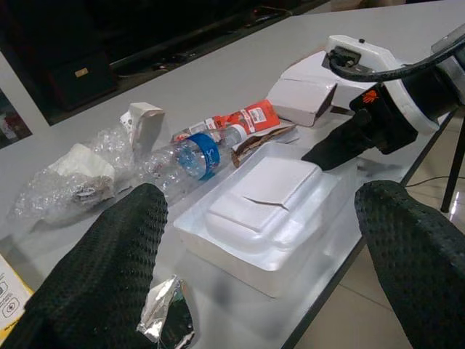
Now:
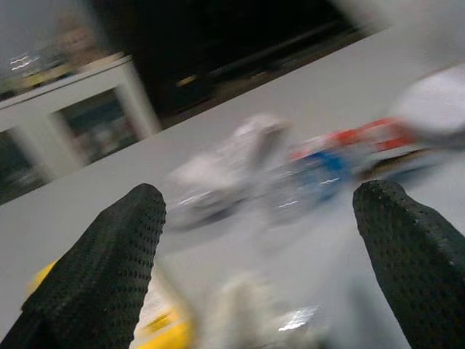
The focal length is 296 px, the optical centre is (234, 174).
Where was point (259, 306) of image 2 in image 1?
hidden
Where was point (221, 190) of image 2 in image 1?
[99, 179]
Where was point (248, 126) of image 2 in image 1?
[129, 114]
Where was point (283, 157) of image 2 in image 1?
[166, 143]
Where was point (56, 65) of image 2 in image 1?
out of view
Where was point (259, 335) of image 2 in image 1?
hidden
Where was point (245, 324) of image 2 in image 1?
hidden
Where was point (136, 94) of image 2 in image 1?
[19, 87]
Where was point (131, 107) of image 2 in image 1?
[15, 102]
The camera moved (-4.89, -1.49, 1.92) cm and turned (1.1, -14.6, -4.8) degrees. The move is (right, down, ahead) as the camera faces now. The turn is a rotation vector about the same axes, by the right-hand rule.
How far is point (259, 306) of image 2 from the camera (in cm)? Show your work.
Match in image 1: hidden, so can't triangulate
Estimated depth ≈ 20.4 cm
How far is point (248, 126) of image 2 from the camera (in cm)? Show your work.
Match in image 1: (129, 114)
Lens distortion: small
Corrected for the turn = (129, 114) rotated by (-1.1, 14.6, 4.8) degrees = (213, 118)
Shift in x = 213 − 248 = -35 px
Pixels from centre = 213 − 234 = -21 px
Depth = (focal length × move right − pixels from centre × move ahead) / shift = (296 × (-4.89) − (-21) × 1.92) / (-35) = (-1447.44 − (-40.32)) / (-35) = -1407.12 / (-35) = 40.2 cm
